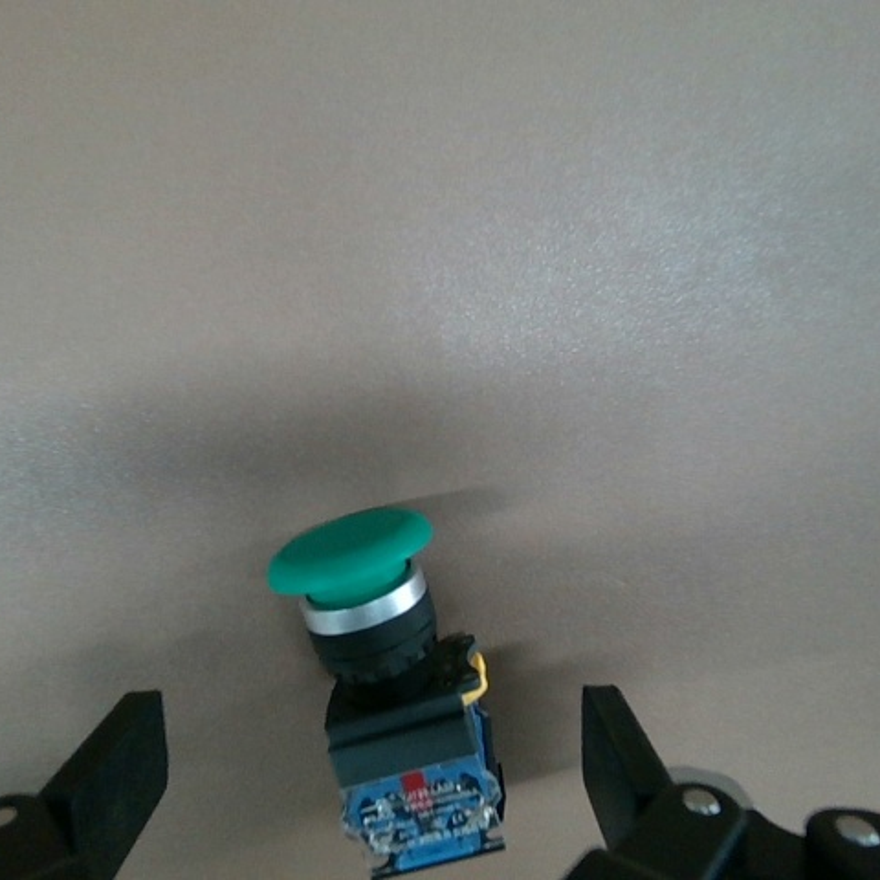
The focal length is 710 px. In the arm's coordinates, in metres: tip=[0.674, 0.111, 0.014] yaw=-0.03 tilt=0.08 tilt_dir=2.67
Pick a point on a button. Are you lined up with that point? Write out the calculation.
Button: pixel (389, 717)
Where the gripper would land: (374, 699)
Error right in the picture ≈ 0.004 m
Error up in the picture ≈ -0.004 m
Picture right, in the arm's axes = (cos(yaw), sin(yaw)) = (cos(-0.03), sin(-0.03)) = (1.000, -0.030)
Picture up, in the arm's axes = (-sin(yaw), cos(yaw)) = (0.030, 1.000)
Move = error right × picture right + error up × picture up = 0.004 × (1.000, -0.030) + (-0.004) × (0.030, 1.000) = (0.004, -0.004) m
New position = tip + move = (0.674, 0.111) + (0.004, -0.004) = (0.678, 0.107) m
Distance to move = √(0.004² + (-0.004)²) = 0.006 m
Lined up (within 0.02 m)? 0.006 < 0.02, so yes
